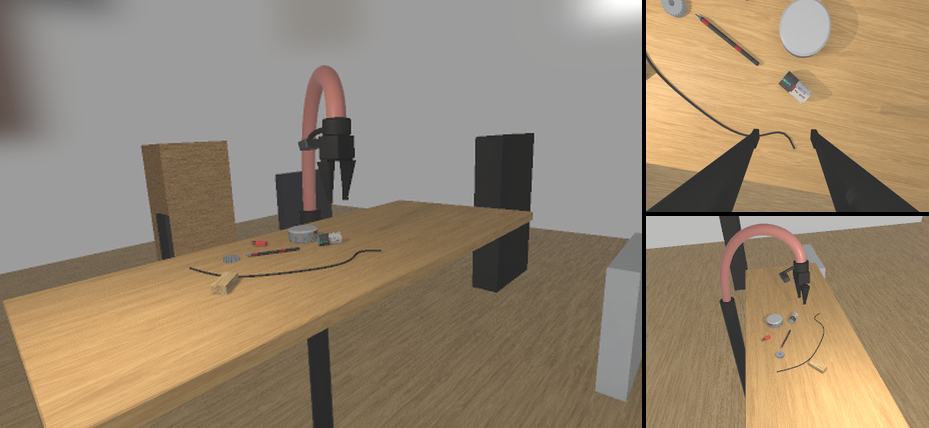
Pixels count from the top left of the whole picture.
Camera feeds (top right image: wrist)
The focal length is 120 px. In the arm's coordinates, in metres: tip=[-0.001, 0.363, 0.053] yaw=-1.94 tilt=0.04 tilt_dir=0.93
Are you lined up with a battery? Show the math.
Battery: pixel (795, 87)
Where the gripper would land: (787, 106)
Offset right in the image: about 0.016 m
Offset up in the image: about 0.046 m
Image right, in the arm's axes = (cos(yaw), sin(yaw)) = (cos(-1.94), sin(-1.94)) = (-0.361, -0.933)
Image up, in the arm's axes = (-sin(yaw), cos(yaw)) = (0.933, -0.361)
Move = offset right * image right + offset up * image up = 0.016 * (-0.361, -0.933) + 0.046 * (0.933, -0.361) = (0.037, -0.032) m
Target = tip + move = (-0.001, 0.363) + (0.037, -0.032) = (0.036, 0.331) m
Distance to move = sqrt(0.037^2 + (-0.032)^2) = 0.049 m
Lined up (within 0.02 m)? 0.049 >= 0.02, so no
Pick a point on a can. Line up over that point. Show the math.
Can: pixel (805, 27)
Where the gripper would land: (787, 106)
Offset right in the image: about 0.026 m
Offset up in the image: about 0.142 m
Image right, in the arm's axes = (cos(yaw), sin(yaw)) = (cos(-1.94), sin(-1.94)) = (-0.361, -0.933)
Image up, in the arm's axes = (-sin(yaw), cos(yaw)) = (0.933, -0.361)
Move = offset right * image right + offset up * image up = 0.026 * (-0.361, -0.933) + 0.142 * (0.933, -0.361) = (0.123, -0.076) m
Target = tip + move = (-0.001, 0.363) + (0.123, -0.076) = (0.122, 0.287) m
Distance to move = sqrt(0.123^2 + (-0.076)^2) = 0.145 m
Lined up already (within 0.02 m)? 0.145 >= 0.02, so no
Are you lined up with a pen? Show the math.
Pen: pixel (728, 39)
Where the gripper would land: (787, 106)
Offset right in the image: about -0.113 m
Offset up in the image: about 0.130 m
Image right, in the arm's axes = (cos(yaw), sin(yaw)) = (cos(-1.94), sin(-1.94)) = (-0.361, -0.933)
Image up, in the arm's axes = (-sin(yaw), cos(yaw)) = (0.933, -0.361)
Move = offset right * image right + offset up * image up = -0.113 * (-0.361, -0.933) + 0.130 * (0.933, -0.361) = (0.162, 0.058) m
Target = tip + move = (-0.001, 0.363) + (0.162, 0.058) = (0.161, 0.421) m
Distance to move = sqrt(0.162^2 + 0.058^2) = 0.172 m
Lined up (within 0.02 m)? 0.172 >= 0.02, so no
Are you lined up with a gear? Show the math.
Gear: pixel (675, 8)
Where the gripper would land: (787, 106)
Offset right in the image: about -0.201 m
Offset up in the image: about 0.178 m
Image right, in the arm's axes = (cos(yaw), sin(yaw)) = (cos(-1.94), sin(-1.94)) = (-0.361, -0.933)
Image up, in the arm's axes = (-sin(yaw), cos(yaw)) = (0.933, -0.361)
Move = offset right * image right + offset up * image up = -0.201 * (-0.361, -0.933) + 0.178 * (0.933, -0.361) = (0.239, 0.123) m
Target = tip + move = (-0.001, 0.363) + (0.239, 0.123) = (0.238, 0.486) m
Distance to move = sqrt(0.239^2 + 0.123^2) = 0.269 m
Lined up (within 0.02 m)? 0.269 >= 0.02, so no
